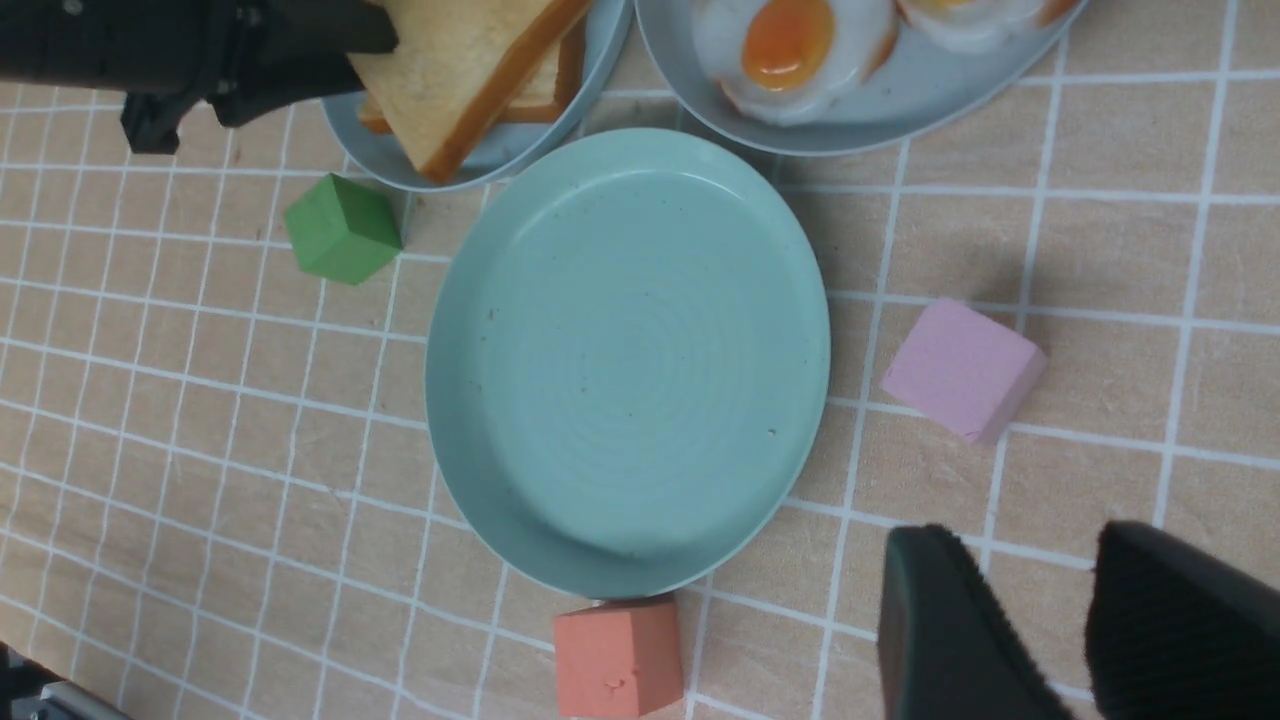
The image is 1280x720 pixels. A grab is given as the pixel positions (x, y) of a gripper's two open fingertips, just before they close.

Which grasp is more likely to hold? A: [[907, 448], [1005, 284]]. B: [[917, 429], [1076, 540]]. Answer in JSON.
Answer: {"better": "A", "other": "finger_hits_object"}

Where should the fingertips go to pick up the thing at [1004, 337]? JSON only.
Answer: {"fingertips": [[895, 332], [1053, 423]]}

